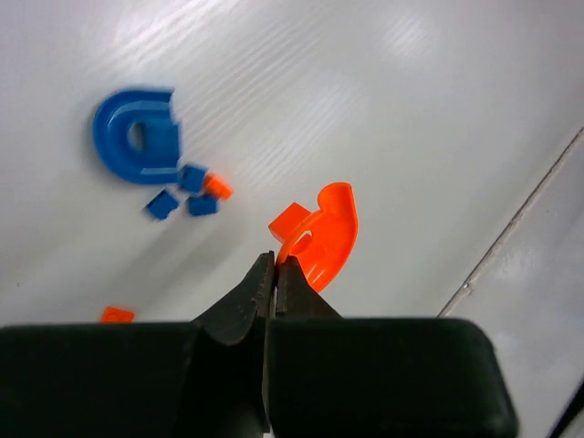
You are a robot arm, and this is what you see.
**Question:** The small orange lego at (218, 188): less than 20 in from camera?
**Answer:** Yes

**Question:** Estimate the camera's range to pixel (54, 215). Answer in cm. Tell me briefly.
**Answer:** The z-distance from the camera to pixel (54, 215) is 17.8 cm.

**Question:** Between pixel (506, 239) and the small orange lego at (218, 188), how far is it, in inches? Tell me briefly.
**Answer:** distance from the small orange lego at (218, 188) to pixel (506, 239) is roughly 14.5 in

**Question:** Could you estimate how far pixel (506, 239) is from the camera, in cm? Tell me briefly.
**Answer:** From the viewpoint of this photo, pixel (506, 239) is 42.4 cm away.

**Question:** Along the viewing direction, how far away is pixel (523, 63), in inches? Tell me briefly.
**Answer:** In this image, the depth of pixel (523, 63) is roughly 14.1 in.

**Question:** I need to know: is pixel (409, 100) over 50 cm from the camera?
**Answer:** No

